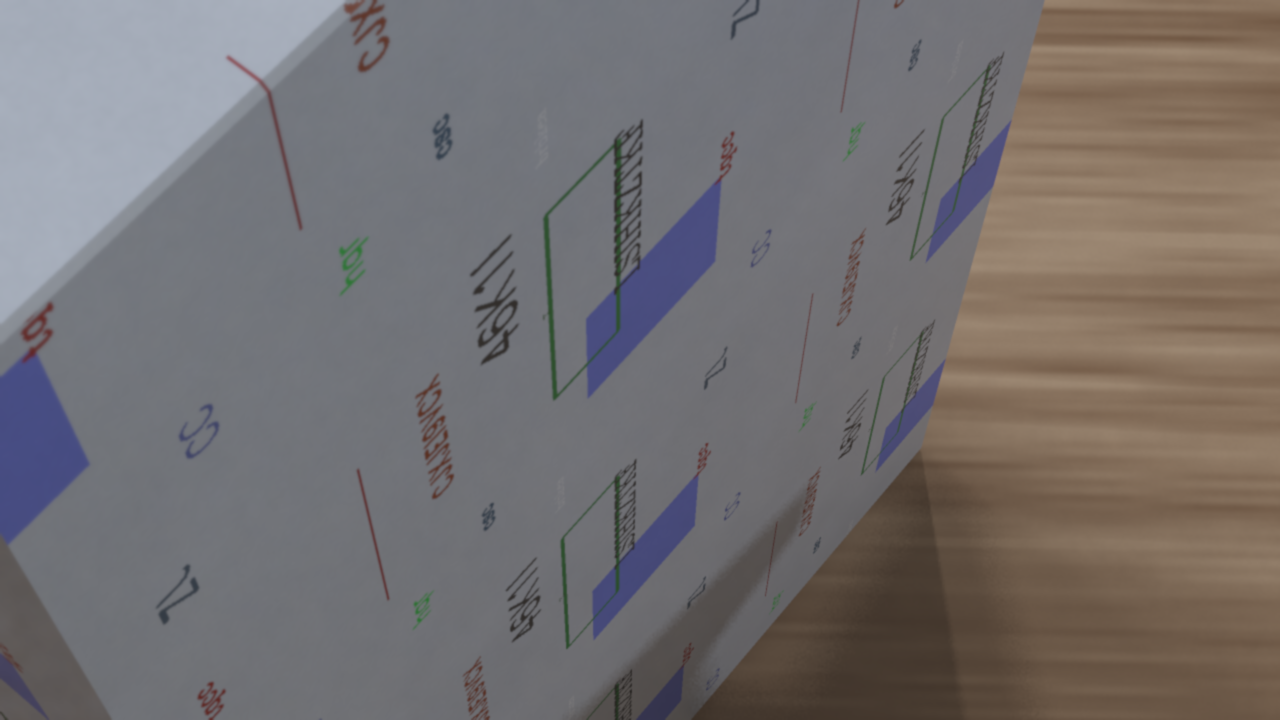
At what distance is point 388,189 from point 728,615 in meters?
0.254

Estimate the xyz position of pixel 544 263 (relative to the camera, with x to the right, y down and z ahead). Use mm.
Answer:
(-10, -10, 261)

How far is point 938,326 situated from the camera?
45.6 centimetres

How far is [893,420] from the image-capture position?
0.476 metres

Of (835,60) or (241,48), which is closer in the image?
(241,48)

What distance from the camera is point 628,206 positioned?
0.891 ft

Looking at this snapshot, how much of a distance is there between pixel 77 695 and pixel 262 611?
0.022m

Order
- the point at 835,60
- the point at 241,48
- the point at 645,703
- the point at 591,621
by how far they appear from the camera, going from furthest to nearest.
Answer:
the point at 645,703
the point at 591,621
the point at 835,60
the point at 241,48

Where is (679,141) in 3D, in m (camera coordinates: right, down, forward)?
(0.004, -0.025, 0.272)

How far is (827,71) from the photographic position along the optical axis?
30.2 cm

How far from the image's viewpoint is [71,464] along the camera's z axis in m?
0.198

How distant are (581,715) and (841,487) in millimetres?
90

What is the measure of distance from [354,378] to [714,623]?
225 millimetres

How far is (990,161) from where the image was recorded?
40.7 centimetres

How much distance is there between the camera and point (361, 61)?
197 millimetres

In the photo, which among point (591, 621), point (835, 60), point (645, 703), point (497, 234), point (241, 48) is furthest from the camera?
point (645, 703)

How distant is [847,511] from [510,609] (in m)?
0.173

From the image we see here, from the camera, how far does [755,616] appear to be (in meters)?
0.482

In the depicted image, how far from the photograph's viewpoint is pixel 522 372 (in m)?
0.276

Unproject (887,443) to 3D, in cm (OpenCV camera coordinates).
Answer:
(5.0, 1.7, 48.5)

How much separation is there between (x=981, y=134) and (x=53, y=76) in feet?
0.747

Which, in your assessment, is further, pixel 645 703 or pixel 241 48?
pixel 645 703

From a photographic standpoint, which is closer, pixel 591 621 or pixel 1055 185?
pixel 591 621
